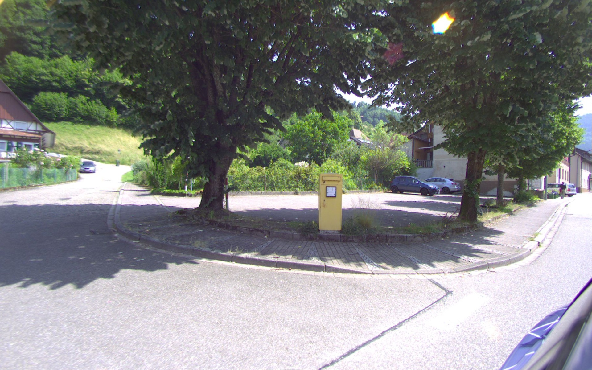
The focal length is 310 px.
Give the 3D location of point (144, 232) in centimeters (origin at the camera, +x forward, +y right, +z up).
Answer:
(653, -315, -105)

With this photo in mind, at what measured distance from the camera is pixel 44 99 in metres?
65.7

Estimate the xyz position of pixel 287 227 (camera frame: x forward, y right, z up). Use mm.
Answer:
(6975, -97, -1000)

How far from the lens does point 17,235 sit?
6344 millimetres

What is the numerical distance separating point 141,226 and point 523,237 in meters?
9.58

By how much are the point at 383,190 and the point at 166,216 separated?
70.1 feet

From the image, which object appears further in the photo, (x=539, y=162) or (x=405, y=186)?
(x=405, y=186)

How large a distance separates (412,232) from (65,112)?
8167 cm

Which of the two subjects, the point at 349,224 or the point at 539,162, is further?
the point at 539,162

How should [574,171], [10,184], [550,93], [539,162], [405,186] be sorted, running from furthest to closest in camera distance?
[574,171] > [405,186] > [539,162] > [10,184] > [550,93]

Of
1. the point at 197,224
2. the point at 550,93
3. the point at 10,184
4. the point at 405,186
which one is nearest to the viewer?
the point at 197,224

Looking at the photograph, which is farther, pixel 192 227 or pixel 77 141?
pixel 77 141

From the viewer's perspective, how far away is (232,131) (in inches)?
299

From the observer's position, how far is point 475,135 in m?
8.59

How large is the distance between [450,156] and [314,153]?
21866 millimetres

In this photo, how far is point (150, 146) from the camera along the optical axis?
26.5 ft

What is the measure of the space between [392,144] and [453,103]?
1692cm

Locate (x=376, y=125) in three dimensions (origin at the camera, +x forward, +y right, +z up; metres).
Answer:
(26.58, 7.29, 4.68)

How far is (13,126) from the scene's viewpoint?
35.2 m

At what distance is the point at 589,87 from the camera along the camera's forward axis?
29.2 feet

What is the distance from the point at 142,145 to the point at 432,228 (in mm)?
7537

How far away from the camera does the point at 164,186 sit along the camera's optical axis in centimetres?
1770

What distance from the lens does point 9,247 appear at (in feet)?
18.0
